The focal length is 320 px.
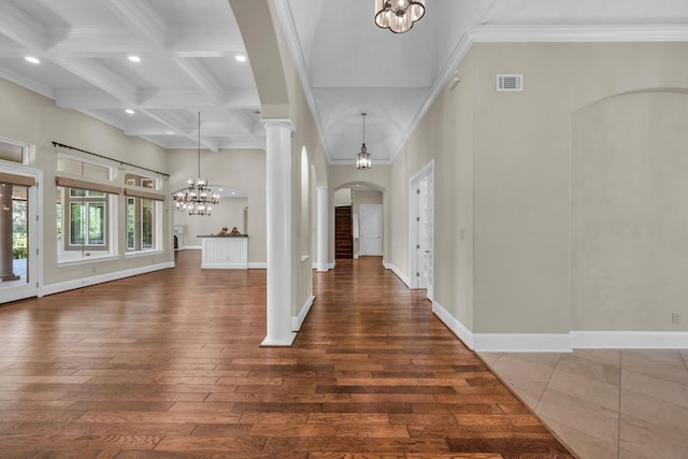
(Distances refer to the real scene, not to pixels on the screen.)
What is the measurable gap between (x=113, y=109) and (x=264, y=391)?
23.7ft

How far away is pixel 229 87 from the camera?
6371 millimetres

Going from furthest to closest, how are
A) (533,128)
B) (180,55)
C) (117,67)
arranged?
(117,67), (180,55), (533,128)

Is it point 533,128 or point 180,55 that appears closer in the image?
point 533,128

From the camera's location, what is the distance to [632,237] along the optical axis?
3.58m

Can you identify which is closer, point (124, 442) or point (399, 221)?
point (124, 442)

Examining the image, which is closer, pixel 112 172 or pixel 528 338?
pixel 528 338

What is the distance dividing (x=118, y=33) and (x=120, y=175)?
5.00 meters

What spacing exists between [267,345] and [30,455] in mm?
1987

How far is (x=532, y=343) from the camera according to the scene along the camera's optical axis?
3.46 m

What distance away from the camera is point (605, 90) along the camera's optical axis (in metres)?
3.43

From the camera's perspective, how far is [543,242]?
345 centimetres

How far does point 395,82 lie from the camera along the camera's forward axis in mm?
5027

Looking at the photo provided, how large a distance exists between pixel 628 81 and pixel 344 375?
169 inches

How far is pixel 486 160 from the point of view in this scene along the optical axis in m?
3.47

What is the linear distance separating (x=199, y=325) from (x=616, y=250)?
5.27m

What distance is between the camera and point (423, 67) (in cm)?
487

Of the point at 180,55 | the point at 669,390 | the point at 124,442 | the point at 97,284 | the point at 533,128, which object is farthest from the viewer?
the point at 97,284

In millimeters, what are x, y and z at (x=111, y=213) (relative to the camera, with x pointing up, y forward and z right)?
(419, 8250, -6052)

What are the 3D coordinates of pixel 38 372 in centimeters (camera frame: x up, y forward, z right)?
(-135, 299, -289)

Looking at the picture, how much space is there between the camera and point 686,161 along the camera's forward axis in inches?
140

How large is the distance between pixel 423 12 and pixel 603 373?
3.48m

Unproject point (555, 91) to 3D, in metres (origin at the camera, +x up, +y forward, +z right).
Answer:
(1.49, 3.44, 2.29)
